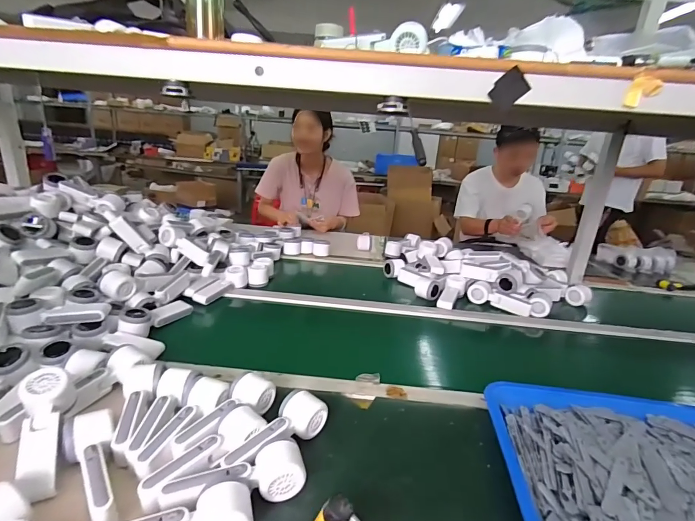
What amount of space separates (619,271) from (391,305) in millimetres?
1135

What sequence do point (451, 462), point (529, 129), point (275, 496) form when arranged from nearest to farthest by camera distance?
point (275, 496) < point (451, 462) < point (529, 129)

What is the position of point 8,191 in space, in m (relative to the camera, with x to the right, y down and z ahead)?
(-0.913, -0.186, 1.029)

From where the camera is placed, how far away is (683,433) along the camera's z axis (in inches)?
24.08

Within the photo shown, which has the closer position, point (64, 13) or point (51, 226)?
point (64, 13)

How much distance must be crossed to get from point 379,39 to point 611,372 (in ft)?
4.659

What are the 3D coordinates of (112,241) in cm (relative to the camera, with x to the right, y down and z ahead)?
(-59.2, -4.7, 96.0)

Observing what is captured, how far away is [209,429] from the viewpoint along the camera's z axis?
530 mm

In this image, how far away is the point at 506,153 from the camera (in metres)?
1.800

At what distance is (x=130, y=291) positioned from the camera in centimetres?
85.0

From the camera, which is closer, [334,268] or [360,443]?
[360,443]

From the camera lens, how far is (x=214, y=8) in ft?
2.273

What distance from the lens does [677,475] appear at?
49.8 centimetres

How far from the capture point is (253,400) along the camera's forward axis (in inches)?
23.14

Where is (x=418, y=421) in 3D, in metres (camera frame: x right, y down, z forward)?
(0.119, 0.268, 0.634)

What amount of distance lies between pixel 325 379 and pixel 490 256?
78.5 centimetres

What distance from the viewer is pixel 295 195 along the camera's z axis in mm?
1878

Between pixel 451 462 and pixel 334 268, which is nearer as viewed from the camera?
pixel 451 462

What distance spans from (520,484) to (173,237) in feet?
3.182

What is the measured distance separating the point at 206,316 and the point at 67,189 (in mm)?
527

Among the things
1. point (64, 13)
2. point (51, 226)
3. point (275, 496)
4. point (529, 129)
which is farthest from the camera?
point (529, 129)

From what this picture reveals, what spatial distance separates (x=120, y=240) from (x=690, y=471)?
1179mm

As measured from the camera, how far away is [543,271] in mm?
1283
